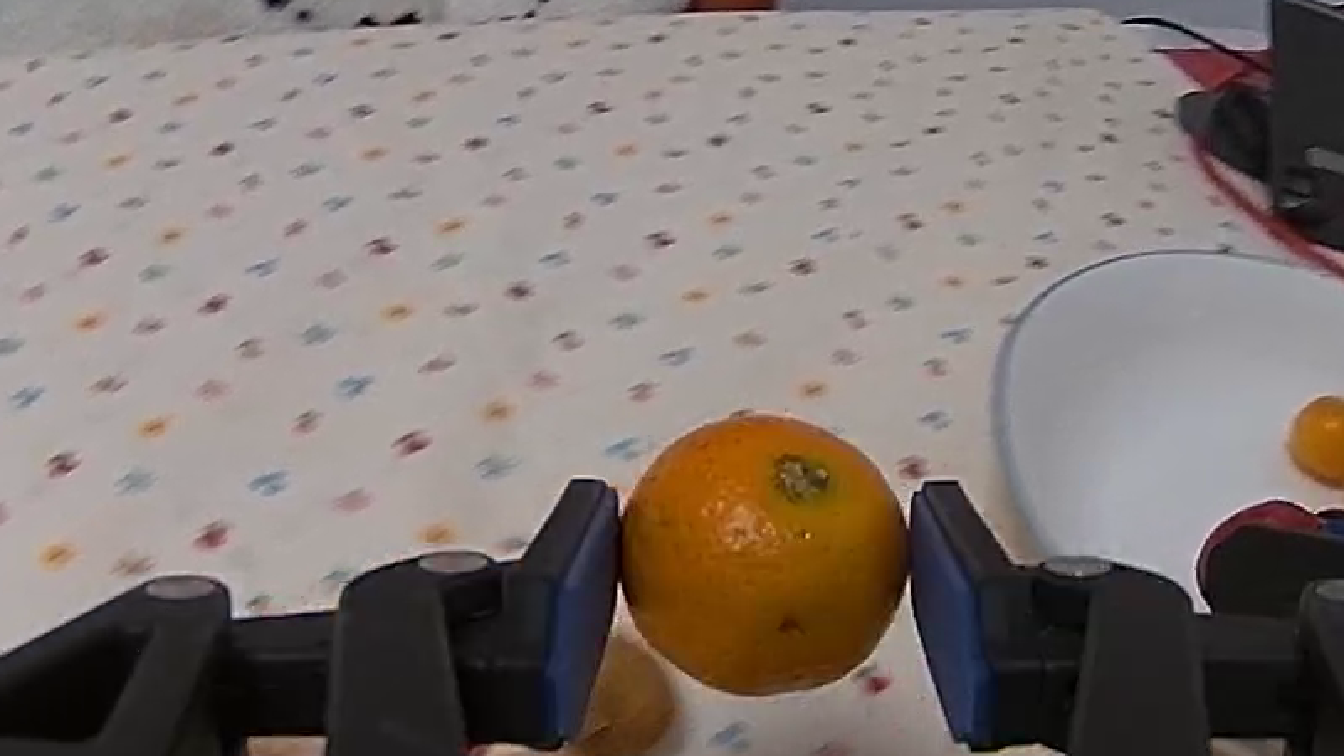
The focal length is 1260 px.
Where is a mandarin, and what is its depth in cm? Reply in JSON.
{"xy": [763, 558], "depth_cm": 14.1}
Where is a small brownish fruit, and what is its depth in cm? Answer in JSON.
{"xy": [629, 709], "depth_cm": 22.1}
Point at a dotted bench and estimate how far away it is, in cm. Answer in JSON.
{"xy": [113, 269], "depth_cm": 32.5}
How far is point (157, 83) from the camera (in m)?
0.418
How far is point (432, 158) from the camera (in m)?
0.408
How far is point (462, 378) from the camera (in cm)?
31.8
